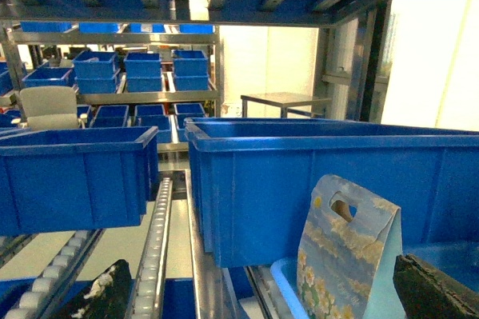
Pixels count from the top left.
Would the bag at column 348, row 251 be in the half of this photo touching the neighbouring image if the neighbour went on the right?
yes

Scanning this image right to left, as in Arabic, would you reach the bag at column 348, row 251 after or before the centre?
before

